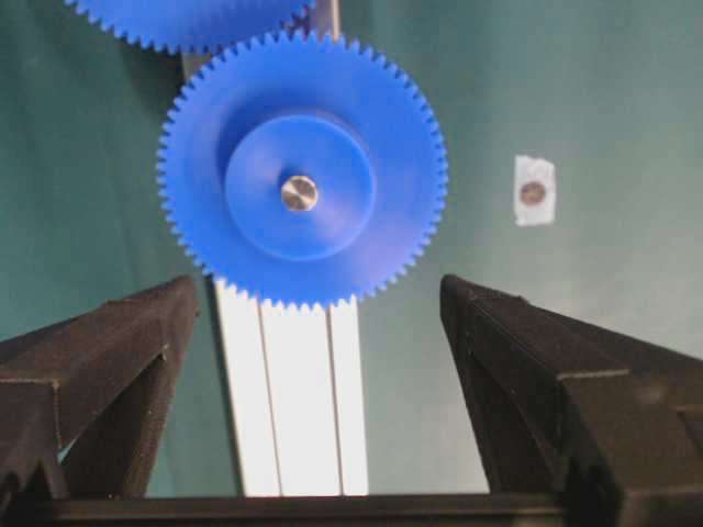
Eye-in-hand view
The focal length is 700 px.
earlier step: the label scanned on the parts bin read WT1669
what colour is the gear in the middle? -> blue
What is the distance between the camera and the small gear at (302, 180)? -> Roughly 23.1 cm.
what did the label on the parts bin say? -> the parts bin label read WT1669.
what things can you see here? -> toothed gears, a metal pin, a pale rail, a bit of tape, dark gripper fingers
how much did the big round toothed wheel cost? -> can't tell from the photo
